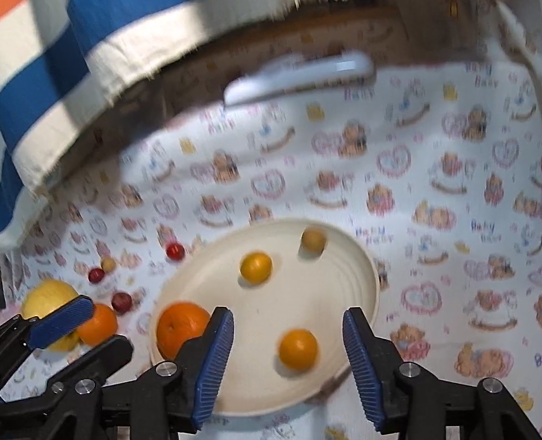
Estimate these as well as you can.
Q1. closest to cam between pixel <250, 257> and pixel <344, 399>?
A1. pixel <344, 399>

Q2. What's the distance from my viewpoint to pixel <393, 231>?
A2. 27.1 cm

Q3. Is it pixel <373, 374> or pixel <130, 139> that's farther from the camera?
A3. pixel <130, 139>

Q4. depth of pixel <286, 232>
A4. 28.9 cm

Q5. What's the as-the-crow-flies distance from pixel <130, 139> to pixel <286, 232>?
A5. 22.2 cm

